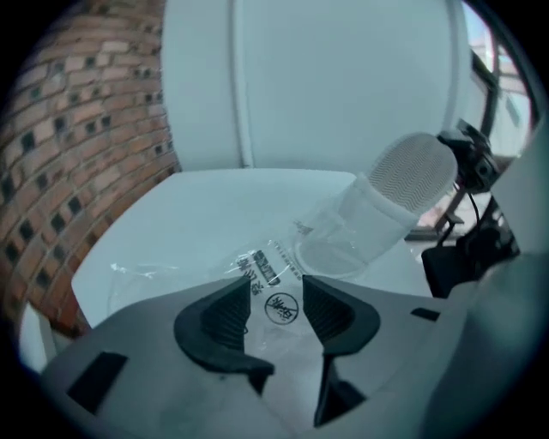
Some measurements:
### Where along the depth axis is the white table at (x=189, y=224), counting from the camera (inches)? Just the number.
10.0

### How far does the white table at (x=189, y=224) sit from the surface at (x=231, y=230) (inches)? Just the number.
4.3

### I'm trying to figure out if the surface at (x=208, y=215) or the surface at (x=231, y=230) is closer to the camera. Which?
surface at (x=231, y=230)

### Tell me which of the surface at (x=340, y=184) and the surface at (x=200, y=128) sits nearer to the lens.
surface at (x=340, y=184)

### Distance, the surface at (x=210, y=270) to the surface at (x=269, y=147) (inches)? Just the number.
19.6

### Work out how far the surface at (x=269, y=147) is from the camera's viewpoint. [inches] Just the number.
19.8

### What is the distance between the camera and the surface at (x=282, y=170) (inches)? Just the number.
18.4

